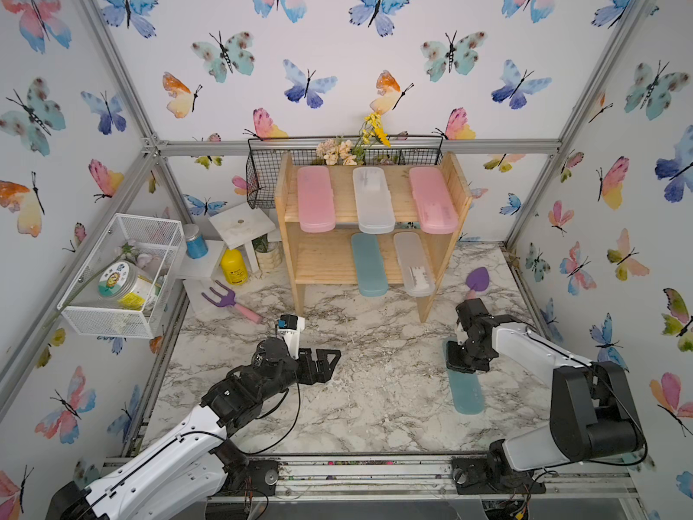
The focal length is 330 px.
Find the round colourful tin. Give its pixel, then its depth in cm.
(119, 279), 64.4 cm
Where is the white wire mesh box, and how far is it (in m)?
(123, 288), 0.634 m
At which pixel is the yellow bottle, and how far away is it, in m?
(233, 269), 1.035 m
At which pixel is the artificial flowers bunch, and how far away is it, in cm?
(333, 152), 83.9 cm
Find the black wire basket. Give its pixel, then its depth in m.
(264, 152), 0.943 m
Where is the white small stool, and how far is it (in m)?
(240, 225), 0.973 m
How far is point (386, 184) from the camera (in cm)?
74.3
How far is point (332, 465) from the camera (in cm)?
77.9
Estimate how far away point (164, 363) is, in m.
0.978
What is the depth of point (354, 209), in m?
0.689
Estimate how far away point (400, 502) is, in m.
0.731
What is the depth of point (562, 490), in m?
0.742
